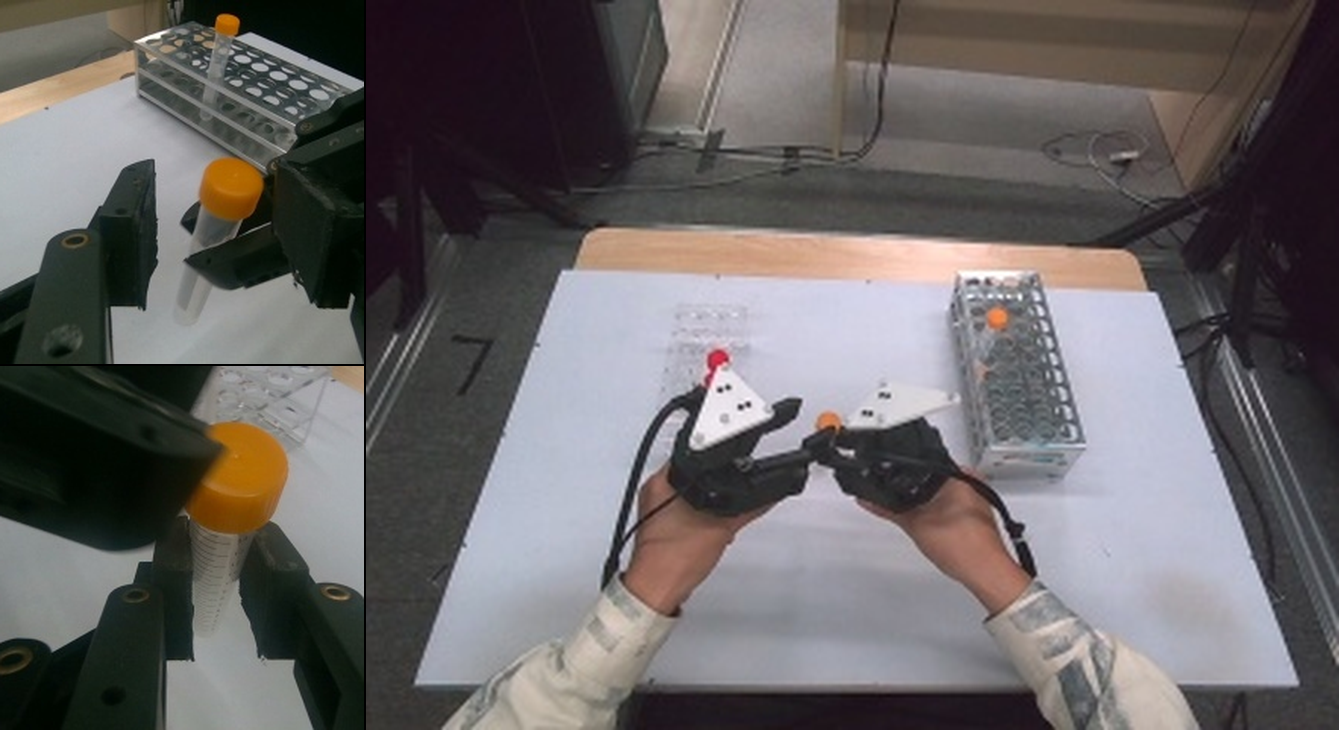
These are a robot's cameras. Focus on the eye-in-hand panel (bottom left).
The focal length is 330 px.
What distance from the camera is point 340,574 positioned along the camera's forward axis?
0.223 meters

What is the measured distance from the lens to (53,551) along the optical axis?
0.781 feet

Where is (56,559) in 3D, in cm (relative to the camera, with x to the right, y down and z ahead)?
(-8.8, 0.8, 23.4)

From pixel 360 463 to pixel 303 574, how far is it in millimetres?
259

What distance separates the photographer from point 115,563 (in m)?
0.232

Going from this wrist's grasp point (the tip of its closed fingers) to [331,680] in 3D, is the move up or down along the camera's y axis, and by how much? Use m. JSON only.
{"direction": "down", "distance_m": 0.020}

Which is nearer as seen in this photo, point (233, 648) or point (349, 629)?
point (349, 629)

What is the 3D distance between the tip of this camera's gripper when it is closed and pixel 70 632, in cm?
13.1

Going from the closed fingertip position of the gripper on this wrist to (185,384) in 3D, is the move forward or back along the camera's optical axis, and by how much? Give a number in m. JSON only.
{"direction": "back", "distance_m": 0.032}

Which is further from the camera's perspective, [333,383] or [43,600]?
[333,383]

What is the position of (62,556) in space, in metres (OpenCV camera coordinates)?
(-0.084, 0.006, 0.236)

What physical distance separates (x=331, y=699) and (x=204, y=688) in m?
0.132

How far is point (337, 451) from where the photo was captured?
29.2cm

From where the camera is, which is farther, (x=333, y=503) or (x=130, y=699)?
(x=333, y=503)

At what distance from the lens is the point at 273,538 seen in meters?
0.084

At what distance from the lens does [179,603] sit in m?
0.076

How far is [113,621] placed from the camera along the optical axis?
0.064 m

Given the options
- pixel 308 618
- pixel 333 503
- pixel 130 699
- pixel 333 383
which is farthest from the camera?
pixel 333 383

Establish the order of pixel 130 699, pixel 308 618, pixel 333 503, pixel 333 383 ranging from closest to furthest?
pixel 130 699, pixel 308 618, pixel 333 503, pixel 333 383

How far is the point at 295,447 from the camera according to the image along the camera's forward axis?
29.6cm

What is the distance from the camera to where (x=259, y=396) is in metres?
0.224

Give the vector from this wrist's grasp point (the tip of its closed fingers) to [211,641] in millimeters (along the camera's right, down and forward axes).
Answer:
(6, 50, 88)

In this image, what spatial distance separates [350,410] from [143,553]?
0.853 ft

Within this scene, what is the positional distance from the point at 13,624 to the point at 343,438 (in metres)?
0.312

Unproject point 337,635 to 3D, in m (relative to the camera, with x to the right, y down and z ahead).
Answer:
(0.028, 0.016, 0.059)

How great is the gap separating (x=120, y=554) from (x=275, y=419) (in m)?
0.171

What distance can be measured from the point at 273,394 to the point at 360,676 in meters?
0.218
